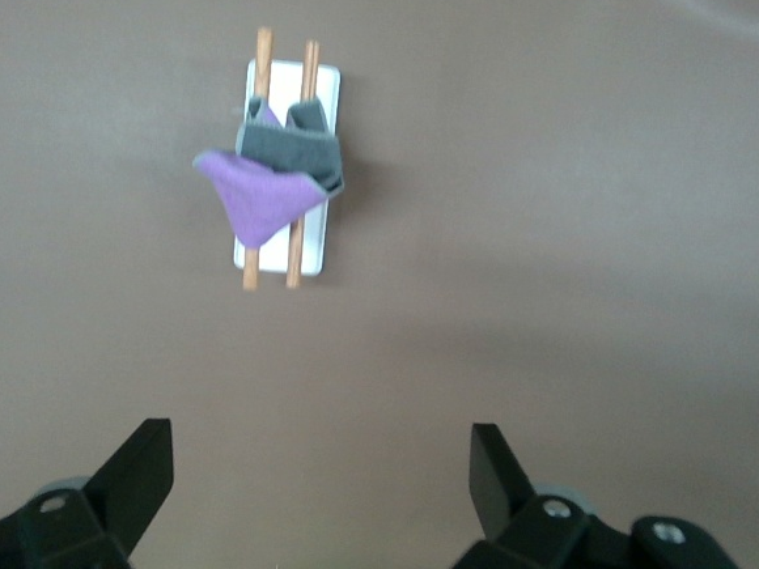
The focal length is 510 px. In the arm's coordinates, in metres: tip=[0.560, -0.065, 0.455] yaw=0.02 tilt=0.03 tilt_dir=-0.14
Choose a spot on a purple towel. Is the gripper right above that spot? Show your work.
Purple towel: at (262, 199)
Going straight down, the gripper lands at: (336, 277)
Error right in the picture ≈ -0.062 m
Error up in the picture ≈ 0.091 m
Picture right, in the arm's axes = (cos(yaw), sin(yaw)) = (cos(0.02), sin(0.02)) = (1.000, 0.020)
Picture up, in the arm's axes = (-sin(yaw), cos(yaw)) = (-0.020, 1.000)
Move = error right · picture right + error up · picture up = -0.062 · (1.000, 0.020) + 0.091 · (-0.020, 1.000) = (-0.064, 0.090) m
Target = tip + move = (0.560, -0.065) + (-0.064, 0.090) = (0.496, 0.025) m
Distance to move = √((-0.064)² + 0.090²) = 0.110 m
Lined up (within 0.02 m)? 0.110 ≥ 0.02, so no
